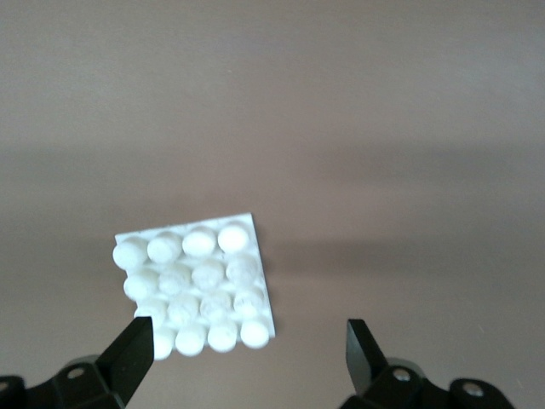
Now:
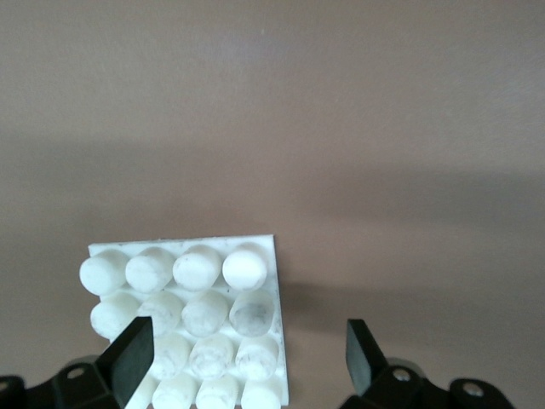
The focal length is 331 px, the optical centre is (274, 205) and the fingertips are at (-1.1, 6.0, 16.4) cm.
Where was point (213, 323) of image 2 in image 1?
[215, 280]
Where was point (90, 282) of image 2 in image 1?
[121, 262]
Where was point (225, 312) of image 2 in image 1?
[222, 271]
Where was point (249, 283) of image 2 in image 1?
[237, 248]
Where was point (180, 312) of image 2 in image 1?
[190, 275]
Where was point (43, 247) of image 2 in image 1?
[78, 240]
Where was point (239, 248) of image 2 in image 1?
[228, 224]
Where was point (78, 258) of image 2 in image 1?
[107, 246]
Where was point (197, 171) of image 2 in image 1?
[192, 172]
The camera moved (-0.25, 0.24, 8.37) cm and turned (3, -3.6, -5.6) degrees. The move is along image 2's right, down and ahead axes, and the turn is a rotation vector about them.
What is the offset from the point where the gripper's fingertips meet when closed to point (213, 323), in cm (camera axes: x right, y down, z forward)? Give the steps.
Same point in image 1: (215, 280)
Lens distortion: small
Without the rotation = (215, 280) rotated by (-3, 3.6, 5.6) degrees = (228, 292)
Disparity in y = 292 - 323 = -31 px
Pixels from centre = 292 - 205 = 87 px
Depth = (focal length * move down - pixels from centre * move ahead) / disparity = (331 * 0.24 - 87 * 8.37) / (-31) = (79.44 - 728.19) / (-31) = -648.75 / (-31) = 20.9 cm
Right of the camera = (x - centre x) * depth / focal length = (213 - 274) * 20.9 / 331 = -3.9 cm
Down from the camera = (y - centre y) * depth / focal length = (323 - 205) * 20.9 / 331 = 7.5 cm
From the fingertips = (right, down, depth) - fingertips = (-3.9, 7.5, 20.9) - (-1.1, 6.0, 16.4) = (-2.8, 1.5, 4.5) cm
Is that point where the fingertips would close? no
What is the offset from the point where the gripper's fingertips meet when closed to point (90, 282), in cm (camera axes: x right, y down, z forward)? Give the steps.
Same point in image 1: (121, 262)
Lens distortion: small
Without the rotation = (121, 262) rotated by (-3, 3.6, 5.6) degrees = (139, 264)
Disparity in x = 139 - 90 = 49 px
Pixels from centre = 139 - 274 = -135 px
Depth = (focal length * move right - pixels from centre * move ahead) / disparity = (331 * (-0.25) - (-135) * 8.37) / 49 = (-82.75 - (-1129.95)) / 49 = 1047.2 / 49 = 21.4 cm
Right of the camera = (x - centre x) * depth / focal length = (90 - 274) * 21.4 / 331 = -11.9 cm
Down from the camera = (y - centre y) * depth / focal length = (282 - 205) * 21.4 / 331 = 5.0 cm
From the fingertips = (right, down, depth) - fingertips = (-11.9, 5.0, 21.4) - (-1.1, 6.0, 16.4) = (-10.8, -1.0, 5.0) cm
Is that point where the fingertips would close? no
